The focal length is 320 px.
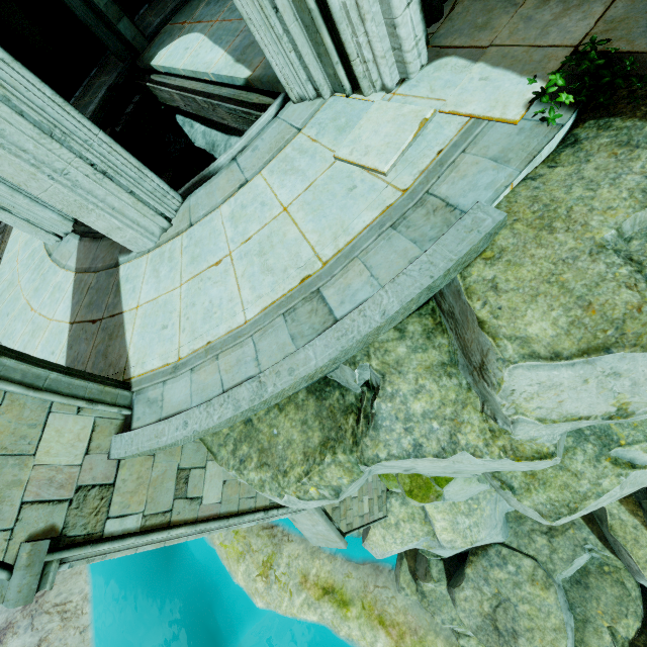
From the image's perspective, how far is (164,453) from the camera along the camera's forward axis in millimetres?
4125

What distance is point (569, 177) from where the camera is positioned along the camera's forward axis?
7.95 feet

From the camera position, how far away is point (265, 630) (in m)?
17.1

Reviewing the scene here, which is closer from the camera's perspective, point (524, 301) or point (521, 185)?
point (524, 301)

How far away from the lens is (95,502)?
335 centimetres

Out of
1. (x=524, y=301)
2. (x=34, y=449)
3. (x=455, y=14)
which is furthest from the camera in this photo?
(x=455, y=14)

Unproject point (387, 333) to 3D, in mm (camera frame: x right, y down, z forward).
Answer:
(652, 97, 3283)

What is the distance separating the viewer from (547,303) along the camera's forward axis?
2277 millimetres

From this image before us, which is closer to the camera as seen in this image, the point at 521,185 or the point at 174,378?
the point at 521,185

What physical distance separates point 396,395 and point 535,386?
45.0 inches

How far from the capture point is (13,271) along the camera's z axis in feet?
25.0

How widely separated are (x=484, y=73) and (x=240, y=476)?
492cm

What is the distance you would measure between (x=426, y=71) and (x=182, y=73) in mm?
6856

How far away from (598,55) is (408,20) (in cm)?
168

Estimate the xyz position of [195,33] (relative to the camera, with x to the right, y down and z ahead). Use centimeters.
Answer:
(-310, -702, 784)

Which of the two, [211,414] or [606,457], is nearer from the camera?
[211,414]

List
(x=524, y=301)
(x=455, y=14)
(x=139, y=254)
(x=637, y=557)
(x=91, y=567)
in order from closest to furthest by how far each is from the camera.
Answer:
(x=524, y=301) → (x=455, y=14) → (x=139, y=254) → (x=637, y=557) → (x=91, y=567)

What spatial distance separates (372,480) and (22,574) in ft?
29.4

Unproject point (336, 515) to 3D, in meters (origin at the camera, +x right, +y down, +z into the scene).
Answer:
(0.30, 4.57, 7.72)

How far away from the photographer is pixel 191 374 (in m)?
3.52

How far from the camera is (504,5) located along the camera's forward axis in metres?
3.29

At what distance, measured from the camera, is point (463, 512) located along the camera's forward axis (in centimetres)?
898

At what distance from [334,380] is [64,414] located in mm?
2783
